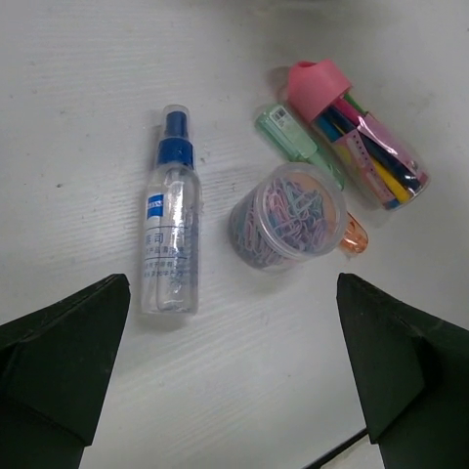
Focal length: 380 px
Euclidean distance to the green highlighter from fingertips: 17.0 cm
Euclidean distance to the blue cap from fingertips: 11.7 cm
